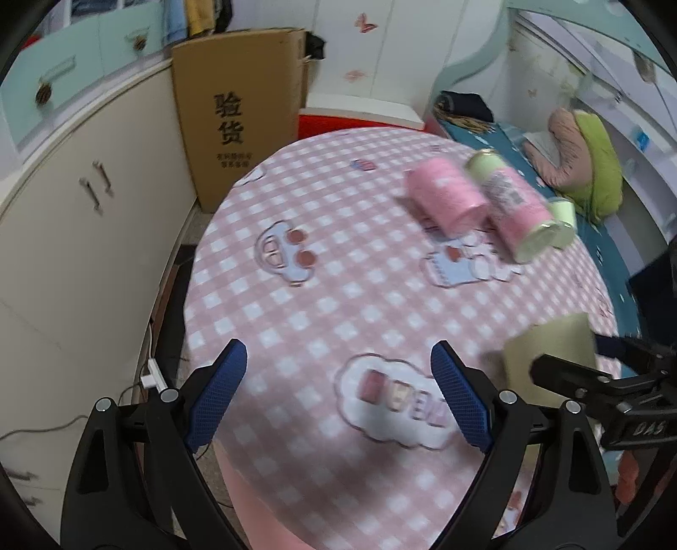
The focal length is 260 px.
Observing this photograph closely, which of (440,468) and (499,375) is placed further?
(499,375)

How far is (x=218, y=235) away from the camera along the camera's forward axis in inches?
8.29

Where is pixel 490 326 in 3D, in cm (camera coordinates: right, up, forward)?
(13.1, -4.7, 19.4)

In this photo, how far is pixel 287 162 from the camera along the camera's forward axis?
284 mm

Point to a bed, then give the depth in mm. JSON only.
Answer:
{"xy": [515, 151], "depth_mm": 1184}

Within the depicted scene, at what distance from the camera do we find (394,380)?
6.38 inches

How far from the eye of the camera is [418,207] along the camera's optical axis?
0.265 m

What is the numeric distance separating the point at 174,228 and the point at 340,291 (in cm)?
100.4

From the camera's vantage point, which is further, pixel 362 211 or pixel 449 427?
pixel 362 211

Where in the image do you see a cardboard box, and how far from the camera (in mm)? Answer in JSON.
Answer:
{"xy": [241, 111], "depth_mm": 741}

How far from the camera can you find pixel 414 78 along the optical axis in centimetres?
118.5

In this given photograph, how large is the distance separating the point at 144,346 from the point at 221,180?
29.32 inches

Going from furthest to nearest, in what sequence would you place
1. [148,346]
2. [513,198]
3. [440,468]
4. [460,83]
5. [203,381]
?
[460,83] > [148,346] > [513,198] > [440,468] > [203,381]

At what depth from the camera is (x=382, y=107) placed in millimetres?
1230

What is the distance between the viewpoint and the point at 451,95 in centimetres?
109.6

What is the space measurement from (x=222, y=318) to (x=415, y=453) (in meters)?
0.161

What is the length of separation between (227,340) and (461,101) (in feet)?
5.061

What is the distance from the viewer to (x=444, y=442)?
0.138 m

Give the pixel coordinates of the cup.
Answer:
[549,338]

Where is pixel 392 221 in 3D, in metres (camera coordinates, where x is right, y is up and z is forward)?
(0.052, 0.050, 0.247)
